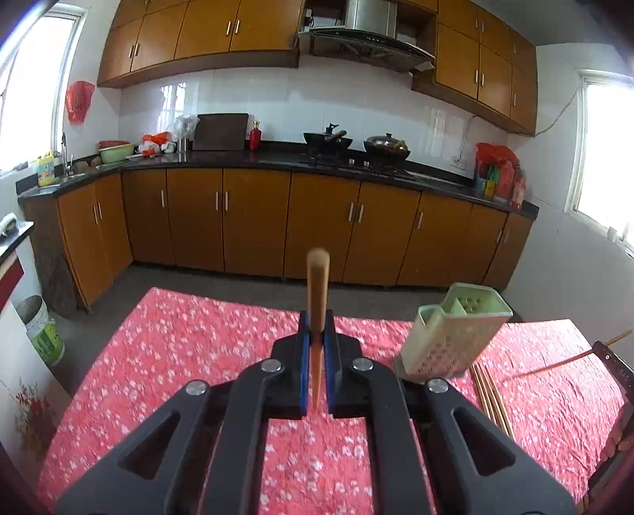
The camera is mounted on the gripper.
Question: please estimate depth for the perforated utensil holder at column 451, row 336
(Unit: centimetres) Just the number.
Answer: 26.1

Question: Does the camera see the spot at column 406, row 125 from a shorter distance than the spot at column 281, row 451?
Answer: no

Question: Compute the depth of the spot at column 261, row 386 in camera coordinates. (Unit: centimetres) Just the number.
Answer: 6.6

Question: Which one is closer up, the spot at column 393, row 239 or the spot at column 346, row 423?
Answer: spot at column 346, row 423

Question: Range to the spot at column 262, row 296, in centimetres? Just the number.
Answer: 143.1

